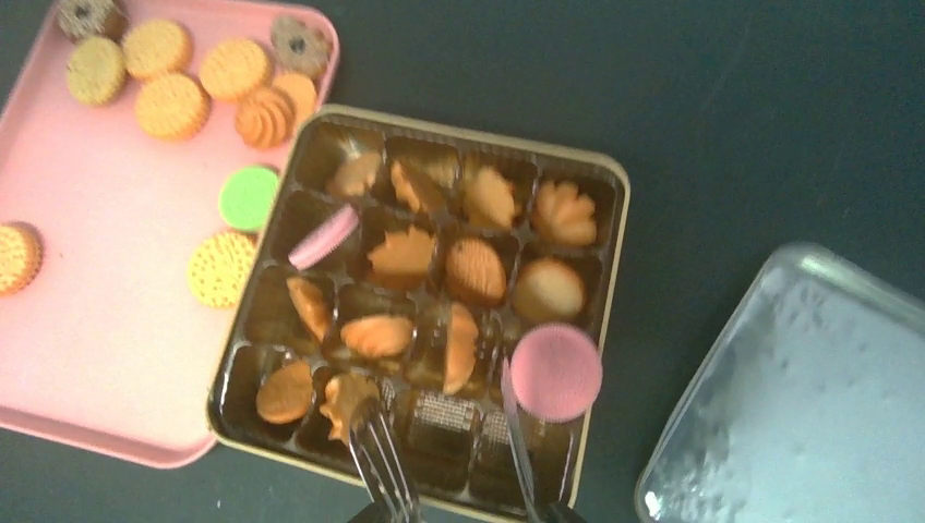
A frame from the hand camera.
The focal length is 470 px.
[request] Estimate how far the orange cookie at [236, 70] lies from the pink tray at [113, 342] in the physical scene. Measure in m. A rough figure will do. Just the number.
[reply] 0.19
[request] How wide does the orange cookie at [236, 70] measure in m? A rough figure will do. Just the number.
[reply] 0.05
